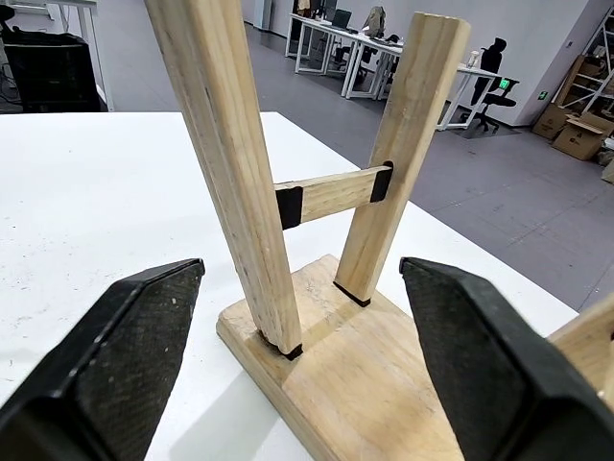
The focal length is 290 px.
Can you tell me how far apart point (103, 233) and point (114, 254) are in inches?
1.42

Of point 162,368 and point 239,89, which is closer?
point 162,368

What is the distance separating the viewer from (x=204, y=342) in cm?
23.7

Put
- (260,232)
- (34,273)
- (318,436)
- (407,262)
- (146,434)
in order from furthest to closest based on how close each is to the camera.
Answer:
1. (34,273)
2. (318,436)
3. (260,232)
4. (407,262)
5. (146,434)

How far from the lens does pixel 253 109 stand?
0.357 ft

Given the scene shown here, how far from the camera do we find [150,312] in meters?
0.071

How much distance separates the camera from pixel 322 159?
55.3 centimetres

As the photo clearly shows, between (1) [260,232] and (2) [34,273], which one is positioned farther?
(2) [34,273]

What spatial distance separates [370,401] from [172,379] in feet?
0.533

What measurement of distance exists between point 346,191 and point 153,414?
14.7 cm

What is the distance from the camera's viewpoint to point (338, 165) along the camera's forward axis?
546 millimetres

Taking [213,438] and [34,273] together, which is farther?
[34,273]

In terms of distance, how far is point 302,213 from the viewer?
16.4cm

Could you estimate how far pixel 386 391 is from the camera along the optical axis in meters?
0.210

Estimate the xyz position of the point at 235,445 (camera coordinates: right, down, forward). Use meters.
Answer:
(-0.044, 0.127, 0.189)

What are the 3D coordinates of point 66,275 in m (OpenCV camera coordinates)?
(-0.211, 0.024, 0.259)

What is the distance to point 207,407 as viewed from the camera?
0.201 meters

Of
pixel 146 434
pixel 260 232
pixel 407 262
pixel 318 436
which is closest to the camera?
pixel 146 434

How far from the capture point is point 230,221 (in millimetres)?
143

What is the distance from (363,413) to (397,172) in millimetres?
164

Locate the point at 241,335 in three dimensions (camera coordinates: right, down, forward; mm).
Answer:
(-48, 66, 220)

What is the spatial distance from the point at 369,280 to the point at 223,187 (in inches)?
6.33

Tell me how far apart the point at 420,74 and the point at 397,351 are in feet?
0.643
